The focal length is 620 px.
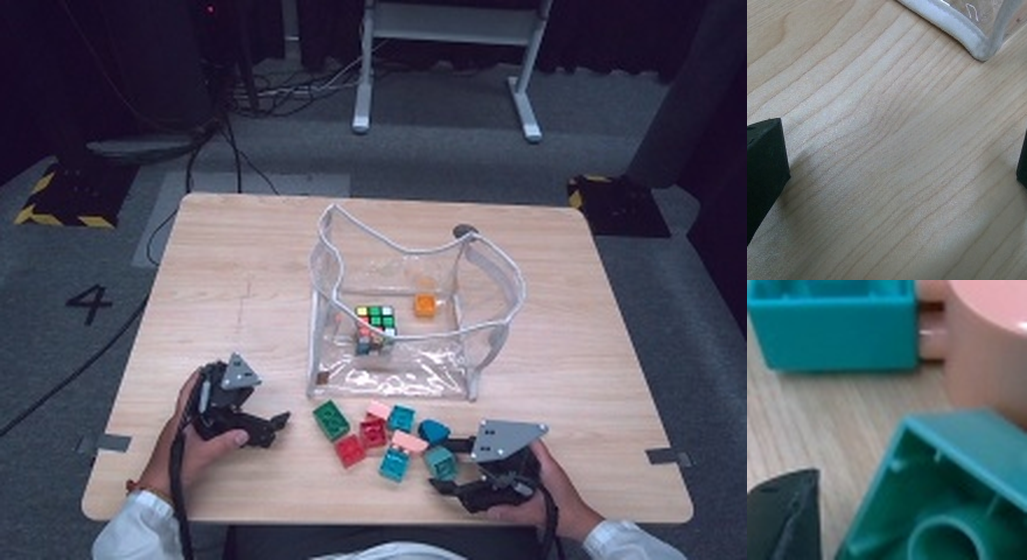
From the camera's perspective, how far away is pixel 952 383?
4.85 inches

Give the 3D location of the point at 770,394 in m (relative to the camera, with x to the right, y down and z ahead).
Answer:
(-0.025, -0.005, 0.134)

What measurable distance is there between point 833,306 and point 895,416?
27mm

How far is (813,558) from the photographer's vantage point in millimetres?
85

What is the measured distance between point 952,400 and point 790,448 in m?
0.034

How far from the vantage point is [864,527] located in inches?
3.51

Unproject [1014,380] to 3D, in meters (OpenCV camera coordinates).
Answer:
(0.022, -0.007, 0.106)

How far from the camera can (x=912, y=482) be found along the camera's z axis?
3.81 inches

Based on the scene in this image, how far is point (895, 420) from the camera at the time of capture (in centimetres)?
12.8

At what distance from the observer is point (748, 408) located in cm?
13.3

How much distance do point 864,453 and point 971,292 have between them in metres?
0.039

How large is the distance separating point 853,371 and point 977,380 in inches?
1.34

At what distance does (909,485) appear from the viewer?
9.7cm

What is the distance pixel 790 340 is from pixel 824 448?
2.2 centimetres

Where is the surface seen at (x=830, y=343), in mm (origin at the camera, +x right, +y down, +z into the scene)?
(-11, -15, 123)

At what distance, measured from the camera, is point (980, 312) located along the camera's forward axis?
0.330 ft

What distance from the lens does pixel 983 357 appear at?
10.7cm
